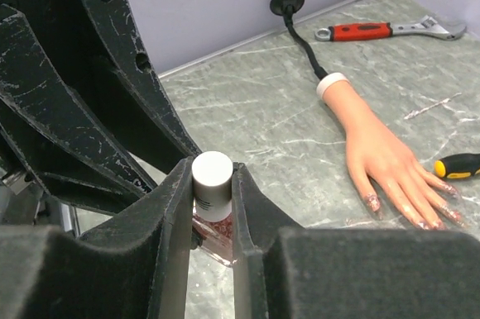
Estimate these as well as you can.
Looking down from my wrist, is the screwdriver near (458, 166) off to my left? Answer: Nope.
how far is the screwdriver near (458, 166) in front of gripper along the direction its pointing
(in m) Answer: 0.161
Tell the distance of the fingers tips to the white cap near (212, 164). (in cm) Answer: 1.5
